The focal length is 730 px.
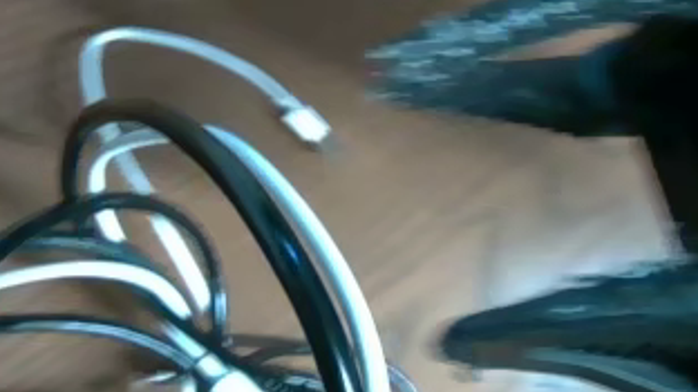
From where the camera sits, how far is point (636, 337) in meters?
0.108

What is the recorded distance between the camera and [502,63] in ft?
0.506

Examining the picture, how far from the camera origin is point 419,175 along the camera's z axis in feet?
1.157

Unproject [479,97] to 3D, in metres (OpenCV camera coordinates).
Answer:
(0.029, -0.021, 0.160)

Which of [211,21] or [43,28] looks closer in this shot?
[43,28]

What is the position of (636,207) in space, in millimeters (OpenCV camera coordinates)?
(197, 8, 492)

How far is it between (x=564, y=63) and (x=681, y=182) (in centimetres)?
3.7

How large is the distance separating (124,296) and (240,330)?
0.151ft

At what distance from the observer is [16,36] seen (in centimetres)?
24.1

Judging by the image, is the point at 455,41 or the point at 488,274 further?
the point at 488,274

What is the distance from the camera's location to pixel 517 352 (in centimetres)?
11.8

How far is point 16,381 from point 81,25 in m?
0.122

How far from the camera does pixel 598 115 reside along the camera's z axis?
175 millimetres

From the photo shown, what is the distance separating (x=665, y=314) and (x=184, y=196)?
7.53 inches

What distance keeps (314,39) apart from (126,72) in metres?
0.096

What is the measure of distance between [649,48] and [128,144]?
17.0 cm

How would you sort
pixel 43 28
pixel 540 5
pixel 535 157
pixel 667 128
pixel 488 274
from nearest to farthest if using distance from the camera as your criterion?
pixel 540 5 → pixel 667 128 → pixel 43 28 → pixel 488 274 → pixel 535 157

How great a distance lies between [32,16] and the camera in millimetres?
247

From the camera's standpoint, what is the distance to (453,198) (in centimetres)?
36.5

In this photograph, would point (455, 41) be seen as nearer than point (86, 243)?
Yes

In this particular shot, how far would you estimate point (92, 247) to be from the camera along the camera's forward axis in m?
0.220

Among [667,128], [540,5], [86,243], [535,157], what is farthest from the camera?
[535,157]

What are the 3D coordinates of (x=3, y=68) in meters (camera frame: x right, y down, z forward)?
(-0.109, -0.040, 0.236)
